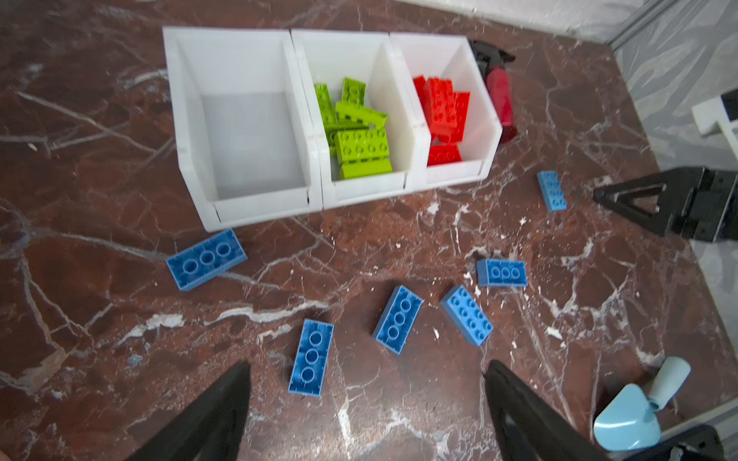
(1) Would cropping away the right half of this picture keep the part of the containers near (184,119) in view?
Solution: Yes
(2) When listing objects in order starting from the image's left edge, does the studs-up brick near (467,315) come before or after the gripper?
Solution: After
